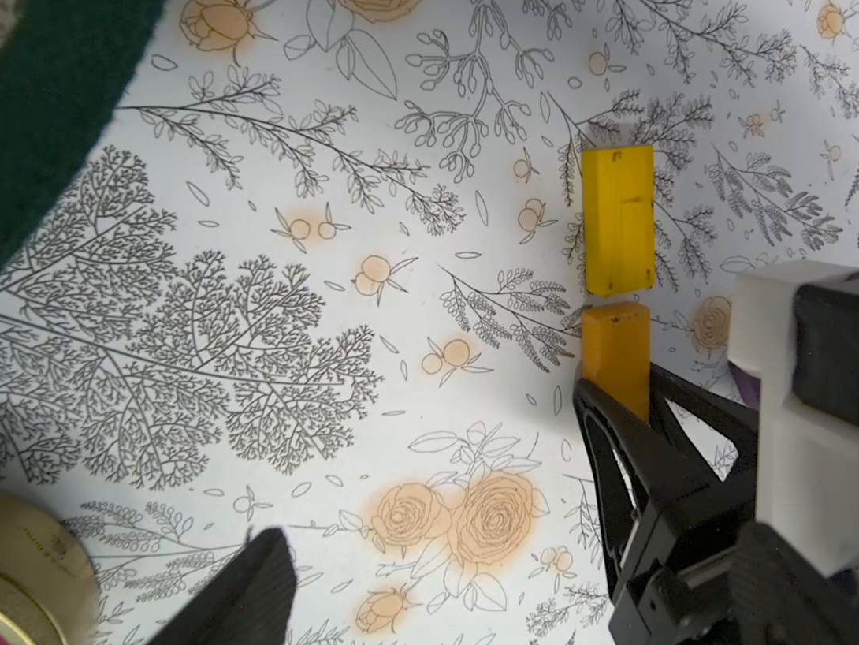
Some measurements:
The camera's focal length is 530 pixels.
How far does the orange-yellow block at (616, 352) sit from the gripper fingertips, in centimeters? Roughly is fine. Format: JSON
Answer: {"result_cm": 15}
